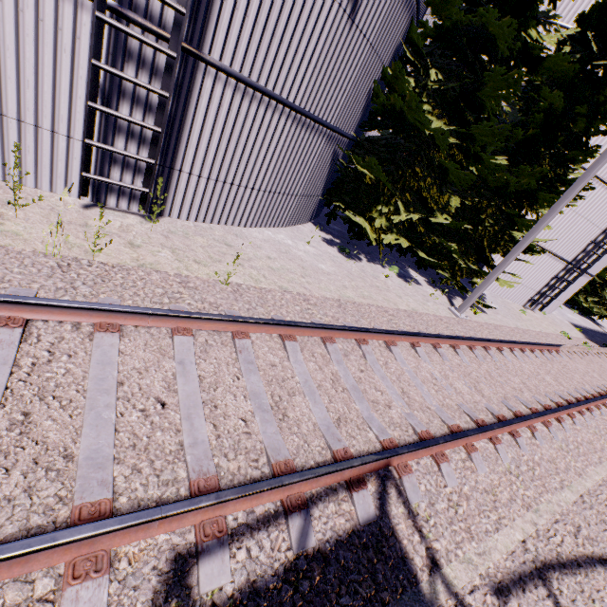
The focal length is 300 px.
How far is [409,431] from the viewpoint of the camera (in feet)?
13.9

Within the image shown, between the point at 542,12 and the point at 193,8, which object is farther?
the point at 542,12

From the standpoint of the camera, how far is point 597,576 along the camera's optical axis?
3.79 meters

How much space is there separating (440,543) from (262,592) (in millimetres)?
2070

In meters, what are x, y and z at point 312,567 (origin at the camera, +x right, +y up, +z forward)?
(0.07, -2.19, 2.52)

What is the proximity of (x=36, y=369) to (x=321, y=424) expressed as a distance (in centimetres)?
288

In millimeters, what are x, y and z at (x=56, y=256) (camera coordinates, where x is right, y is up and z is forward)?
(-3194, 607, 3924)

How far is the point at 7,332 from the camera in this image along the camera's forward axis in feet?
9.00

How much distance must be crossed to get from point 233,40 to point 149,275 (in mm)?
3929

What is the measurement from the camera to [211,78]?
16.3 ft

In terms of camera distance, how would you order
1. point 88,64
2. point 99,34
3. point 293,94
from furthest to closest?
1. point 293,94
2. point 88,64
3. point 99,34

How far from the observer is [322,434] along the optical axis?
11.6 ft

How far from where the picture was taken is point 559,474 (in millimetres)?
5285

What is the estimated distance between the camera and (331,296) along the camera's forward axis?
6.75 m

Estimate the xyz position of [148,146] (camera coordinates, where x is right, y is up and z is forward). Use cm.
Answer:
(-264, 267, 517)

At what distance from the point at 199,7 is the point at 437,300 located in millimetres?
9220

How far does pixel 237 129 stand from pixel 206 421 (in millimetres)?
5250

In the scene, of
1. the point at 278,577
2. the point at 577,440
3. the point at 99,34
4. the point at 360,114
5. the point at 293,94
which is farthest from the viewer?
the point at 360,114

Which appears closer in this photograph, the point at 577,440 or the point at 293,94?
the point at 293,94

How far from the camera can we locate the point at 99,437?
8.15ft

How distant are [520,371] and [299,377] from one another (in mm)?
7060

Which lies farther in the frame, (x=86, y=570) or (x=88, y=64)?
(x=88, y=64)

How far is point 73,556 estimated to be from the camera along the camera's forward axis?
1869mm
